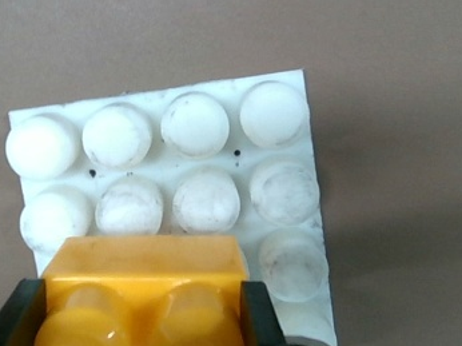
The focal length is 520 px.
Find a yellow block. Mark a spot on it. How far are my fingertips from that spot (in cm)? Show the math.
Where the fingertips would meet: at (142, 305), depth: about 16.4 cm
Yellow block: at (134, 301), depth: about 14.7 cm
Forward = object depth - fingertip depth = 14.7 - 16.4 = -1.7 cm
Right of the fingertips: about -0.1 cm
Down from the fingertips: about -0.8 cm
Total distance = sqrt(forward^2 + right^2 + down^2) = sqrt((-1.7)^2 + (-0.1)^2 + (-0.8)^2) = 1.9 cm
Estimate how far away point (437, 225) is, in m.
0.223
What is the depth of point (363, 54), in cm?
21.7
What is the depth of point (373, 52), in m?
0.217
